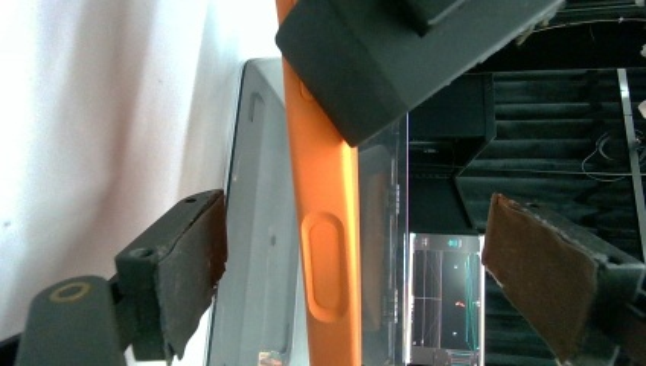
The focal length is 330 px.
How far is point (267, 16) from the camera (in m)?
0.246
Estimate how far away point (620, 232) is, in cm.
175.4
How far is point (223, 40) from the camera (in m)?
0.180
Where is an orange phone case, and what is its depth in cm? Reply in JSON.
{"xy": [323, 156], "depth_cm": 5.9}
